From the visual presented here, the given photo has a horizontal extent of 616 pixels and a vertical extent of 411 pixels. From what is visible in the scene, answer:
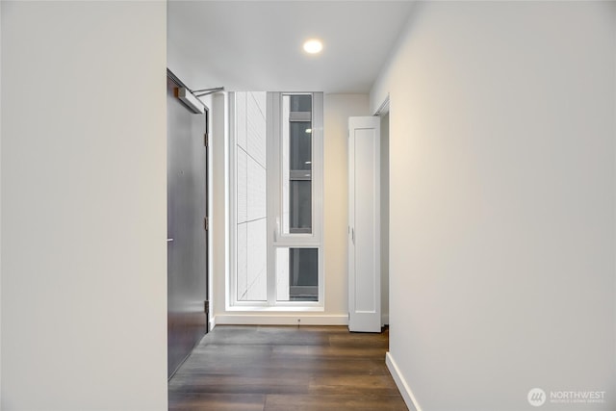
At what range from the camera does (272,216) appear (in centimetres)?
359

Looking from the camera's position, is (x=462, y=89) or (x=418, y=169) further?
(x=418, y=169)

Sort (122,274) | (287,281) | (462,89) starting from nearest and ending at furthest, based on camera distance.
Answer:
(122,274) < (462,89) < (287,281)

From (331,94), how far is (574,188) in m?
2.89

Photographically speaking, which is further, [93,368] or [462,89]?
[462,89]

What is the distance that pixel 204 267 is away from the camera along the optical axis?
10.2 feet

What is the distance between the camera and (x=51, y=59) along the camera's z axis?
1.90 feet

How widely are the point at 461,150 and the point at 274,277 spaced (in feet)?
8.94

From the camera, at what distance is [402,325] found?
2.10 metres

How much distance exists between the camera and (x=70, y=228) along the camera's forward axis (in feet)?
2.01

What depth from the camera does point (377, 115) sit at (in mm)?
3125

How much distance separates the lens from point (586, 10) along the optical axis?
2.39ft

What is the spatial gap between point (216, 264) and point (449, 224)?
2550 millimetres

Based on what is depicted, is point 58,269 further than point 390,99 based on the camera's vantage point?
No

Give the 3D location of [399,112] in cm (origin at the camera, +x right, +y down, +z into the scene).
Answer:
(60, -61, 215)

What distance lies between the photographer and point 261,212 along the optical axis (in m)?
3.64

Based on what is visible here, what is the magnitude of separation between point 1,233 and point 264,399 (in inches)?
75.6

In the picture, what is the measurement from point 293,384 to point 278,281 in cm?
152

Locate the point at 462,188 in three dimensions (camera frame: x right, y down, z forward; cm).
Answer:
(60, -7, 127)

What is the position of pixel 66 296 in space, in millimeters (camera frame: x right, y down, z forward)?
(-447, 170, 611)

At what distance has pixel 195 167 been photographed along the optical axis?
287 cm

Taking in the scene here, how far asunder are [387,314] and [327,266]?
0.77 metres

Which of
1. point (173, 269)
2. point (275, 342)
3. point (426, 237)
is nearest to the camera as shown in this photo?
point (426, 237)
